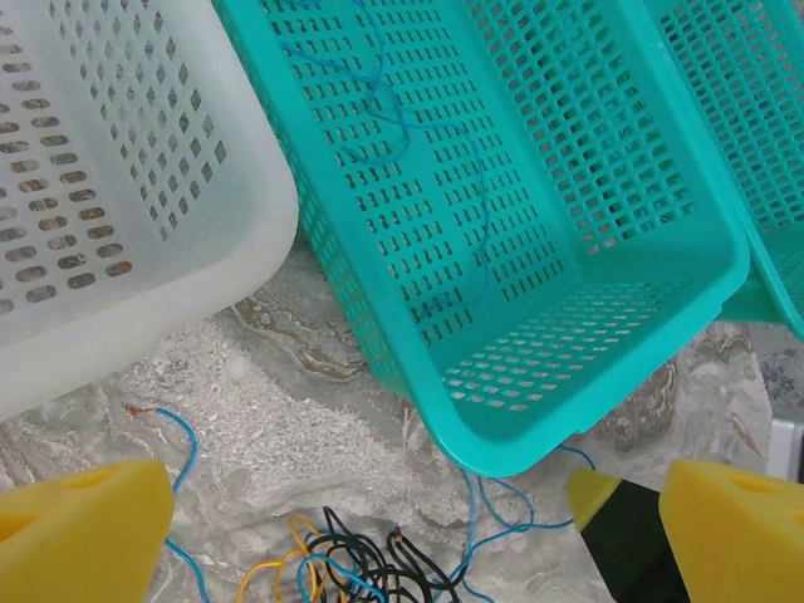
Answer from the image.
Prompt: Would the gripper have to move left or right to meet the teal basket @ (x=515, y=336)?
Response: right

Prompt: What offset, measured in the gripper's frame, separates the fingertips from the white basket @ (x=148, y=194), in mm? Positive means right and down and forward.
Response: -120, -21, +150

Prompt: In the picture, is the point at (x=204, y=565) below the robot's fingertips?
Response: yes

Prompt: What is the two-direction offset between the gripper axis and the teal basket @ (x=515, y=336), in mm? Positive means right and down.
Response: +63, +79

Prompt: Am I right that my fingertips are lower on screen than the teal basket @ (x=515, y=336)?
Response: yes

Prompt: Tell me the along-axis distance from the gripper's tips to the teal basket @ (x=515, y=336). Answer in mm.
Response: 199

